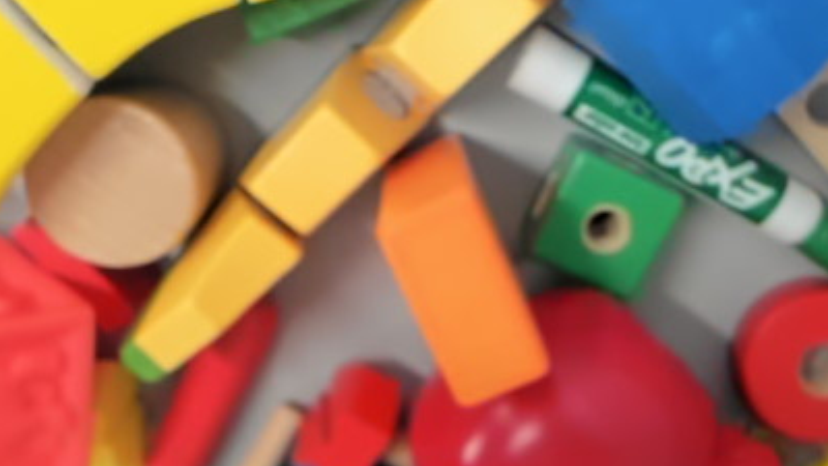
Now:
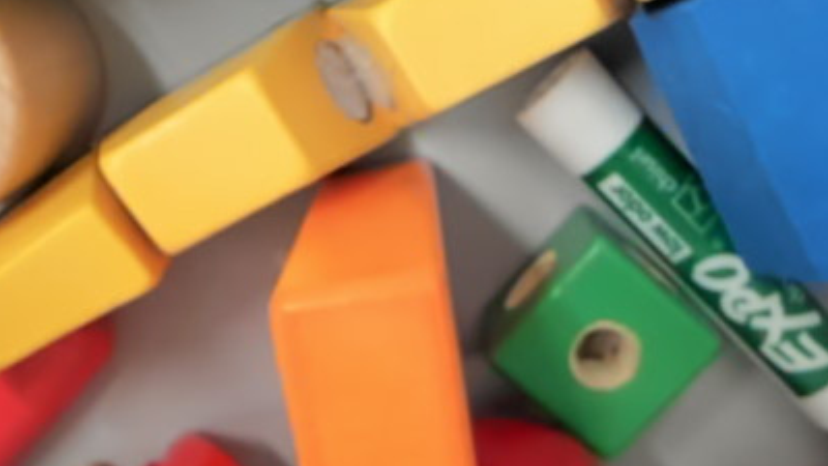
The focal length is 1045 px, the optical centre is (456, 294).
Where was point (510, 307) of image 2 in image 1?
[536, 215]
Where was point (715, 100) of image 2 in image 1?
[627, 37]
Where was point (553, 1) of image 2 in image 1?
[504, 3]
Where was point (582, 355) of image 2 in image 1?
[592, 233]
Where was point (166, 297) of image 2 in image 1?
[306, 271]
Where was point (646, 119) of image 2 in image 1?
[596, 60]
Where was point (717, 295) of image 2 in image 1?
[677, 168]
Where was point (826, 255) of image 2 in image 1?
[727, 118]
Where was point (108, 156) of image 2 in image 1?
[252, 181]
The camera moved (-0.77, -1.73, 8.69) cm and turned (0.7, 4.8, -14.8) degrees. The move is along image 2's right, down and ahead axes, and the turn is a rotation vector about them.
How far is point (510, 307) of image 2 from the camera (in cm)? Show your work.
Same point in image 1: (536, 215)
Lens distortion: small
Without the rotation = (536, 215) rotated by (-0.7, -4.8, 14.8) degrees = (465, 240)
Parallax in y = 240 - 307 = -67 px
Pixels from centre = 240 - 294 = -54 px
Depth = (focal length × move down - pixels from centre × move ahead) / parallax = (1045 × (-1.73) - (-54) × 8.69) / (-67) = (-1807.85 - (-469.26)) / (-67) = -1338.59 / (-67) = 20.0 cm
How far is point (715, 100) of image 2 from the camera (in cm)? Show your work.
Same point in image 1: (627, 37)
Lens distortion: small
Without the rotation = (627, 37) rotated by (-0.7, -4.8, 14.8) degrees = (596, 94)
Parallax in x = 596 - 715 = -119 px
Pixels from centre = 596 - 456 = 140 px
Depth = (focal length × move right - pixels from centre × move ahead) / parallax = (1045 × (-0.77) - 140 × 8.69) / (-119) = (-804.65 - 1216.6) / (-119) = -2021.25 / (-119) = 17.0 cm
